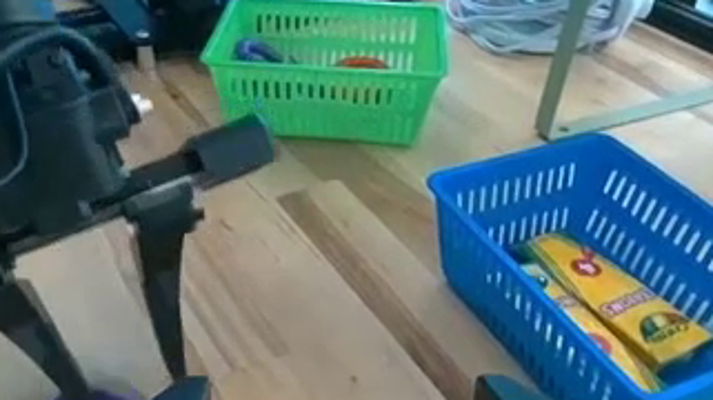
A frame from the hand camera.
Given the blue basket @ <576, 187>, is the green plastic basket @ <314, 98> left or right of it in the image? Left
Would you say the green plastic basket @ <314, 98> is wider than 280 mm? No
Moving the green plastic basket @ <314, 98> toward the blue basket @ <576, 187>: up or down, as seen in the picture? Down
